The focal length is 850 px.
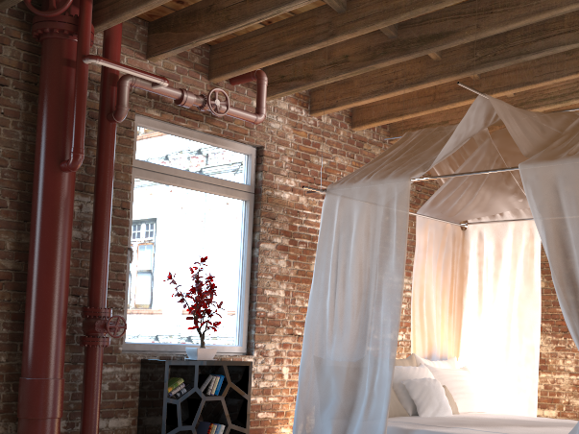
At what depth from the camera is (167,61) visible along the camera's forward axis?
6.85m

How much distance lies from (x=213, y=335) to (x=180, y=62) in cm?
218

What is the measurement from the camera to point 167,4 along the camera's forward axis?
21.0 ft

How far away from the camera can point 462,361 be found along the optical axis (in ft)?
23.7

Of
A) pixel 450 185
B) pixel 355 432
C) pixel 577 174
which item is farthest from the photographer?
pixel 450 185

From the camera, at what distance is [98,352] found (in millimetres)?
5923

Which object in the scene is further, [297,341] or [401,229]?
[297,341]

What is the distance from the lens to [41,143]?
5.80m

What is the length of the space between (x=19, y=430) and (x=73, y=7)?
2.77 m

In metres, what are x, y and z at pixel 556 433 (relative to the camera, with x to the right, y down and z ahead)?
(1.66, 1.34, 5.03)

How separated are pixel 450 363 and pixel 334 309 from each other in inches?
68.1

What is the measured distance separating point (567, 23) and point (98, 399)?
4261 millimetres

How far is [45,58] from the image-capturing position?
5.89 meters

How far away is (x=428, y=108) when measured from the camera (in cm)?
769

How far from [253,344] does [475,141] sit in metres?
2.53

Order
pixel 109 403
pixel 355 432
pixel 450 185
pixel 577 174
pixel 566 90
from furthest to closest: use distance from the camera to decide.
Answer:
pixel 566 90
pixel 450 185
pixel 109 403
pixel 355 432
pixel 577 174

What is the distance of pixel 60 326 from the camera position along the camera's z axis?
567cm

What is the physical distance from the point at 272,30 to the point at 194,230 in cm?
169

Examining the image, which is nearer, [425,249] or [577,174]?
[577,174]

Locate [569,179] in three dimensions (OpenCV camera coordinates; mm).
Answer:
(1589, -223, 4714)

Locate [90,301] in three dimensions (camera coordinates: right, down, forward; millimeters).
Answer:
(-1342, 582, 5964)

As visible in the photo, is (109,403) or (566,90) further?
(566,90)

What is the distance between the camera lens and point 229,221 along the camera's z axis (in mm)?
7276
